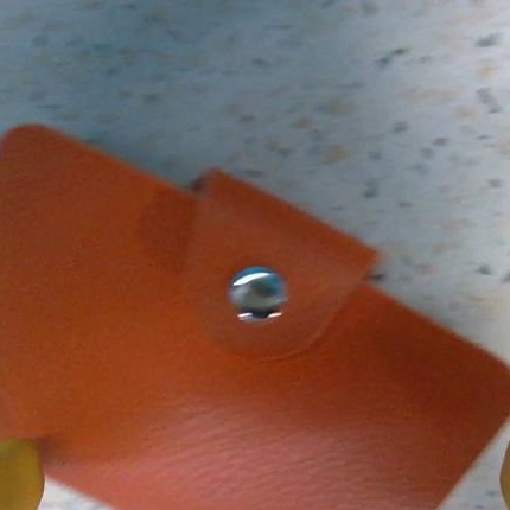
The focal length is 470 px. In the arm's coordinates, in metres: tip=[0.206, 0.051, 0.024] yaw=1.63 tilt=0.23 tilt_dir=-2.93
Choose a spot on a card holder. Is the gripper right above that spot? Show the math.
Card holder: at (215, 403)
Where the gripper would land: (271, 441)
Gap right in the image ~ -0.013 m
Gap up in the image ~ 0.009 m
Image right, in the arm's axes = (cos(yaw), sin(yaw)) = (cos(1.63), sin(1.63)) = (-0.059, 0.998)
Image up, in the arm's axes = (-sin(yaw), cos(yaw)) = (-0.998, -0.059)
Move = gap right * image right + gap up * image up = -0.013 * (-0.059, 0.998) + 0.009 * (-0.998, -0.059) = (-0.008, -0.014) m
Goal = tip + move = (0.206, 0.051) + (-0.008, -0.014) = (0.198, 0.037) m
Distance to move = sqrt((-0.008)**2 + (-0.014)**2) = 0.016 m
Lined up (within 0.02 m)? 0.016 < 0.02, so yes
